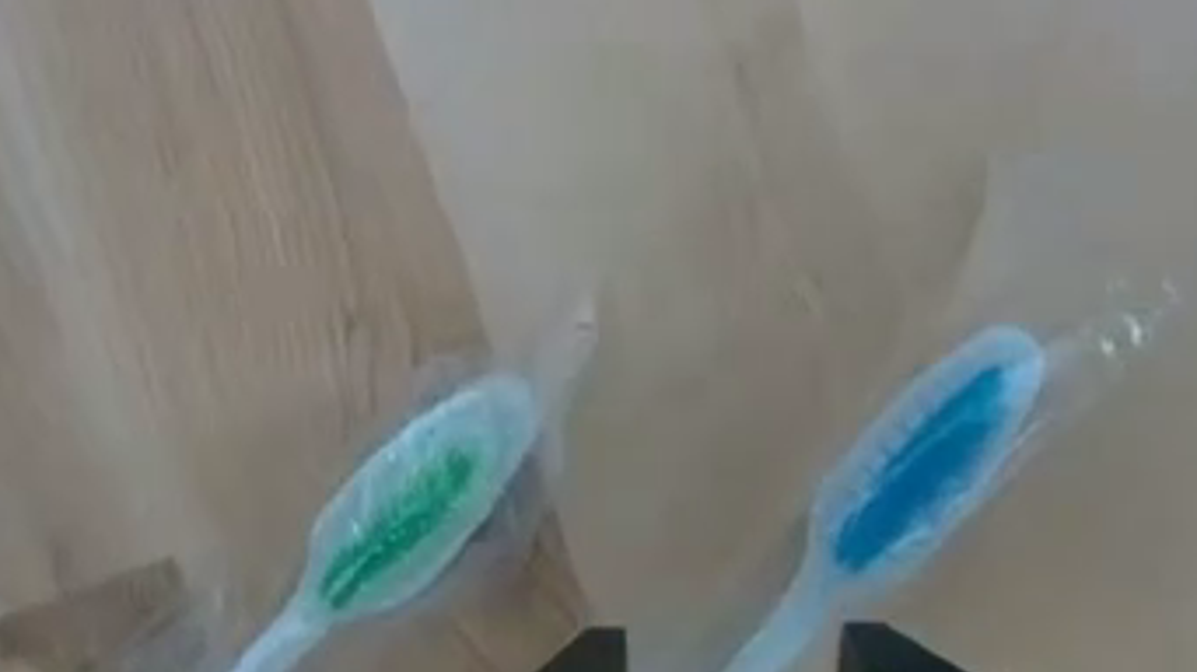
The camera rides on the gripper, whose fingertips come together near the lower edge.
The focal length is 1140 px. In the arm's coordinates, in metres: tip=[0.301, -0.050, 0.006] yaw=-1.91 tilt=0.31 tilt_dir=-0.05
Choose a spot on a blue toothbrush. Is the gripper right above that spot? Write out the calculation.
Blue toothbrush: pixel (908, 491)
Going straight down, the gripper lands at: (746, 619)
Error right in the image ≈ 0.018 m
Error up in the image ≈ 0.015 m
Image right, in the arm's axes = (cos(yaw), sin(yaw)) = (cos(-1.91), sin(-1.91)) = (-0.333, -0.943)
Image up, in the arm's axes = (-sin(yaw), cos(yaw)) = (0.943, -0.333)
Move = error right · image right + error up · image up = 0.018 · (-0.333, -0.943) + 0.015 · (0.943, -0.333) = (0.008, -0.022) m
New position = tip + move = (0.301, -0.050) + (0.008, -0.022) = (0.309, -0.072) m
Length of the move = √(0.008² + (-0.022)²) = 0.023 m
Lined up (within 0.02 m)? 0.023 ≥ 0.02, so no
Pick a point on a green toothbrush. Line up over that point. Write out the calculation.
Green toothbrush: pixel (390, 537)
Going straight down, the gripper lands at: (746, 619)
Error right in the image ≈ -0.037 m
Error up in the image ≈ 0.010 m
Image right, in the arm's axes = (cos(yaw), sin(yaw)) = (cos(-1.91), sin(-1.91)) = (-0.333, -0.943)
Image up, in the arm's axes = (-sin(yaw), cos(yaw)) = (0.943, -0.333)
Move = error right · image right + error up · image up = -0.037 · (-0.333, -0.943) + 0.010 · (0.943, -0.333) = (0.022, 0.032) m
New position = tip + move = (0.301, -0.050) + (0.022, 0.032) = (0.323, -0.018) m
Length of the move = √(0.022² + 0.032²) = 0.039 m
Lined up before the move (within 0.02 m)? 0.039 ≥ 0.02, so no
